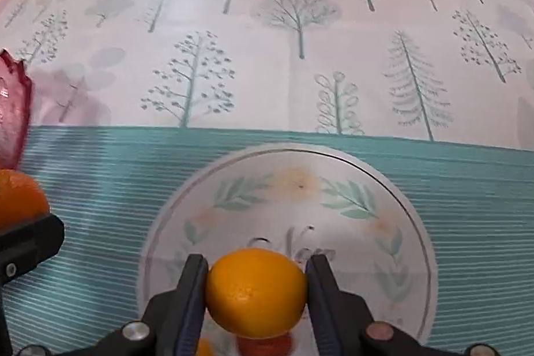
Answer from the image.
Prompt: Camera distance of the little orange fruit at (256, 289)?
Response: I'd say 0.102 m.

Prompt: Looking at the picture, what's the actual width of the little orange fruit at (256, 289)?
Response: Looks like 0.032 m.

